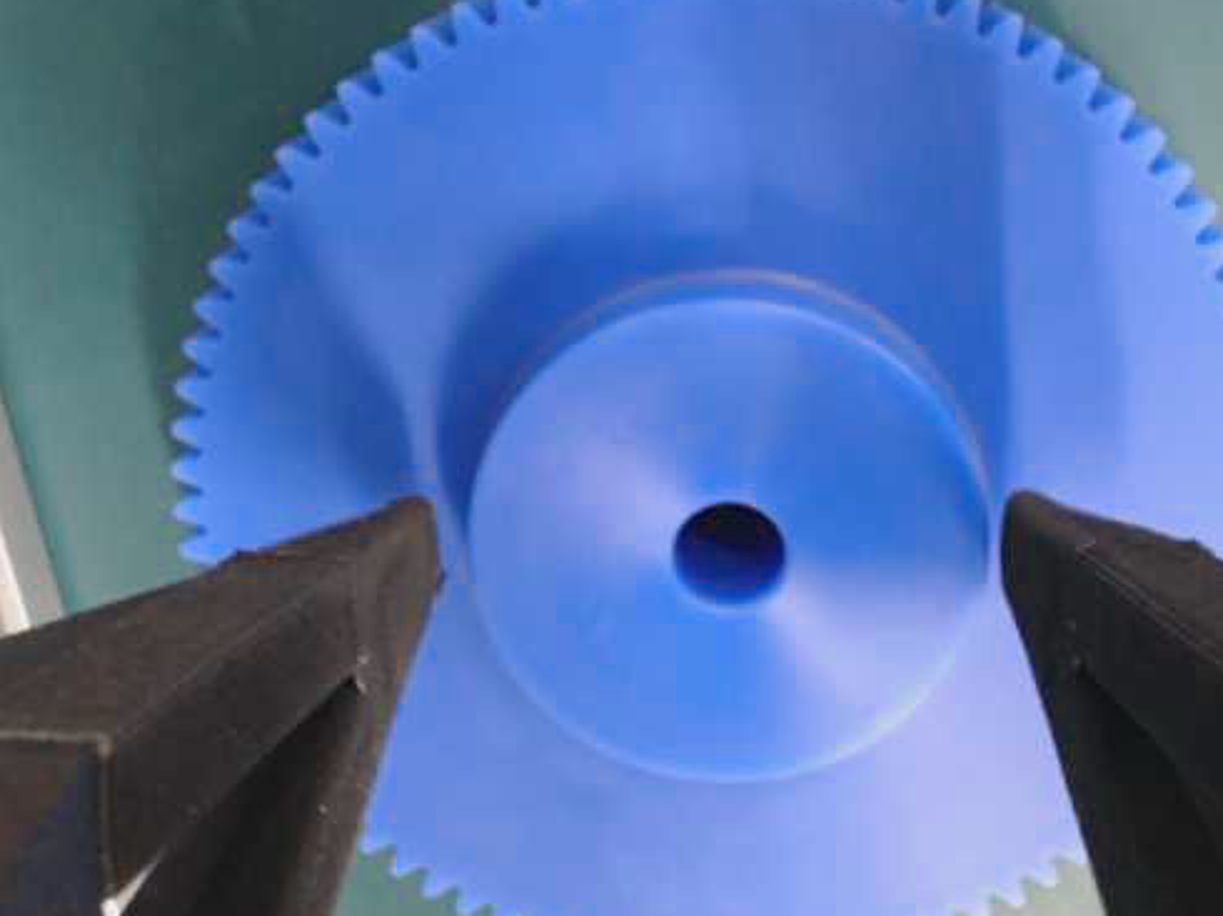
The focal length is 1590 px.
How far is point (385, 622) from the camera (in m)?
0.15
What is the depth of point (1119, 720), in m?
0.14
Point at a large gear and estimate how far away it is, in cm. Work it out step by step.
Location: (715, 275)
Edges: (434, 891), (994, 5)
Apparent span = sqrt((994 - 434)^2 + (891 - 5)^2) = 1048 px
Actual span ≈ 13.3 cm
Distance = focal length * actual span / apparent span = 1590 * 13.3 / 1048 = 20.2 cm
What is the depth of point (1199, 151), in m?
0.19
